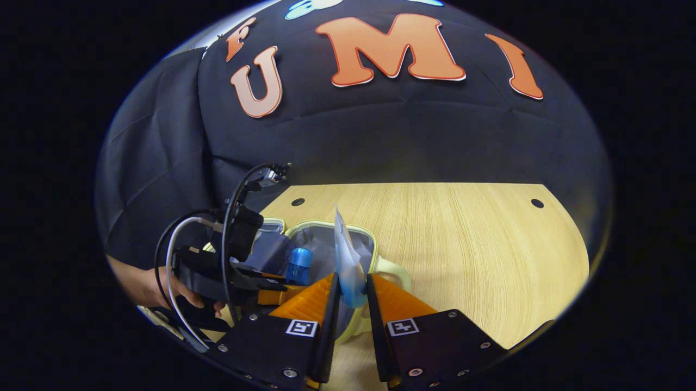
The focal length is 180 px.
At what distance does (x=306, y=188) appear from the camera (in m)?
0.698

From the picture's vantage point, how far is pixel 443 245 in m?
0.333

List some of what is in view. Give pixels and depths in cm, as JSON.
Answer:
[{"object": "blue-and-white tube", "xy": [348, 264], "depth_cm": 11.7}]

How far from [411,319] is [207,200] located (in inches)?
37.98

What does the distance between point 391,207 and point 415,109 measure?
315mm

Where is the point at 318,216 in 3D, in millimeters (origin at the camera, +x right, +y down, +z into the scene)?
(-98, 56, 517)

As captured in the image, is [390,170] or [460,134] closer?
[460,134]

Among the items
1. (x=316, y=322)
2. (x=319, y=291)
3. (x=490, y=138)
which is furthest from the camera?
(x=490, y=138)

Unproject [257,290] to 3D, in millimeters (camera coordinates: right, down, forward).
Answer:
(-91, 101, 131)

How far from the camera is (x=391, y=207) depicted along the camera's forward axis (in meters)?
0.488

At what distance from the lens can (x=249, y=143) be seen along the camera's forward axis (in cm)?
59.2

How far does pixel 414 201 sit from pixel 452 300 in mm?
335

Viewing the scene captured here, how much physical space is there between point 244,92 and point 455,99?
70.2cm

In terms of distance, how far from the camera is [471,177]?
468 millimetres

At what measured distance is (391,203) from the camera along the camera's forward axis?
50.3 centimetres

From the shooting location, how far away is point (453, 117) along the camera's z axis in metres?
0.352

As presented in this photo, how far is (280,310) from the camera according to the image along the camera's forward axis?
7.7 centimetres

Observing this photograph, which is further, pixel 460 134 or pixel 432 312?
pixel 460 134
